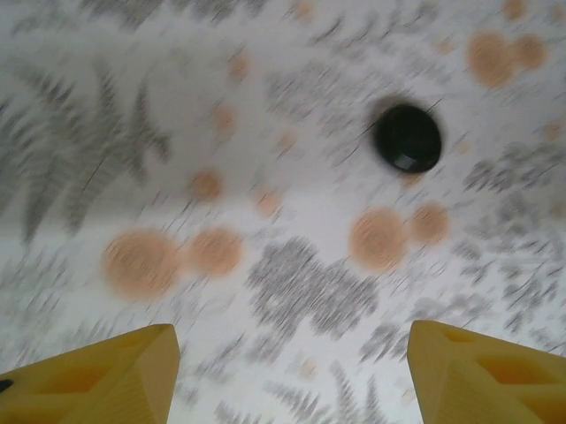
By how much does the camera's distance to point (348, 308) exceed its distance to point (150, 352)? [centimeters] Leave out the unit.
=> 14
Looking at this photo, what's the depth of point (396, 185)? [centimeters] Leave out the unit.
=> 24
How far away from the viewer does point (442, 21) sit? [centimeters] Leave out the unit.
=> 26
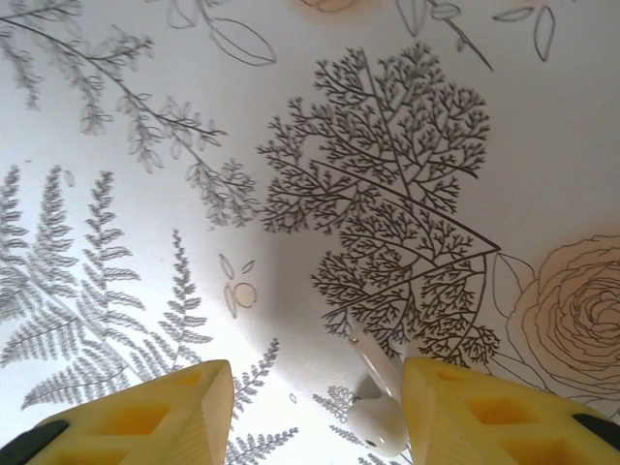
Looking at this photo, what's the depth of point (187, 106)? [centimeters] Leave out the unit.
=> 10
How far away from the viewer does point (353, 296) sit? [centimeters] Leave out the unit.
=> 10
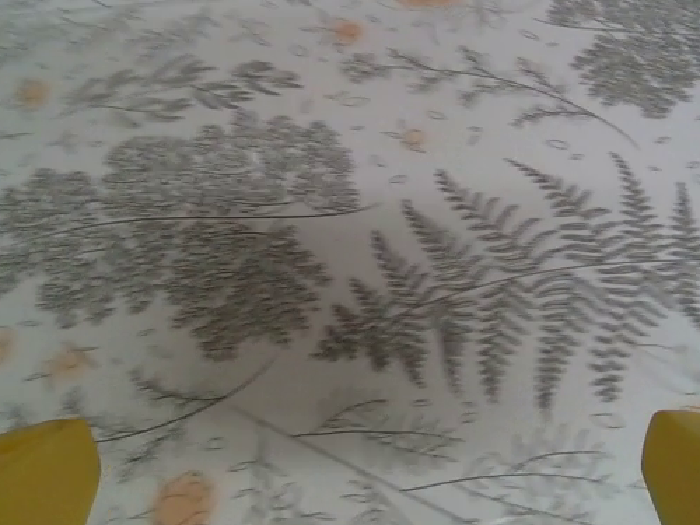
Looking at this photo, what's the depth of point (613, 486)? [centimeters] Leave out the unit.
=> 18
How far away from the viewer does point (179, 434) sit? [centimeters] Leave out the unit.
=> 19
